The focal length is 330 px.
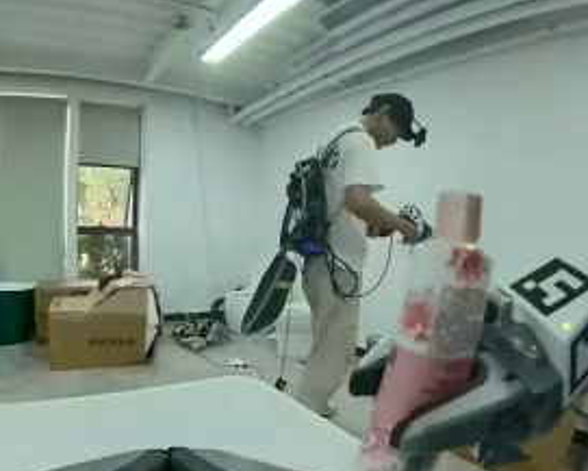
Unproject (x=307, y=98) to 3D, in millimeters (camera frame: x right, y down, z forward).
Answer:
(194, -1502, 3721)

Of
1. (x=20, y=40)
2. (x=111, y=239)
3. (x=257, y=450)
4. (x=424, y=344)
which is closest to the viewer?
(x=424, y=344)

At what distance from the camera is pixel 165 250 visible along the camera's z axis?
12.045 feet

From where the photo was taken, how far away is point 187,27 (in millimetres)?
2162

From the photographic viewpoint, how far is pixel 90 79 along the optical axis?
3.03 metres

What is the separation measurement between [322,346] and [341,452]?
852mm

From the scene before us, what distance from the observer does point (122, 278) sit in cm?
226.7

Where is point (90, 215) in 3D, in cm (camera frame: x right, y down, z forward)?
(-223.9, -30.4, 321.0)

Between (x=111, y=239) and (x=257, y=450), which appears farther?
(x=111, y=239)

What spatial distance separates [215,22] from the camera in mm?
2671

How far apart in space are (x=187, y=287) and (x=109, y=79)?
256.0 centimetres

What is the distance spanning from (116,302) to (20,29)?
8.506 ft

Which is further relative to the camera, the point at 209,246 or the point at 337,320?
the point at 209,246

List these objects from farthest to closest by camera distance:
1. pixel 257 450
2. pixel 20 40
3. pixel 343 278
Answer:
pixel 20 40, pixel 343 278, pixel 257 450

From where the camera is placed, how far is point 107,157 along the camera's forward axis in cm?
331.1

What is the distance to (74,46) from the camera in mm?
2539

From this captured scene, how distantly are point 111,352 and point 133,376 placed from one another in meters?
0.27

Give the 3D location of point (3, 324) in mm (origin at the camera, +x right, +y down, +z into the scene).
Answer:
(-2426, 692, 1953)

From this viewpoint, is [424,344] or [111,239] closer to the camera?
[424,344]

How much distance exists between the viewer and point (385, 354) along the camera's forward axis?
0.811 feet

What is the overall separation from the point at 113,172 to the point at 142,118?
2.395 ft

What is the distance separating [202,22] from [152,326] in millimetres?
2596

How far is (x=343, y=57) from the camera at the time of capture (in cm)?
278.8
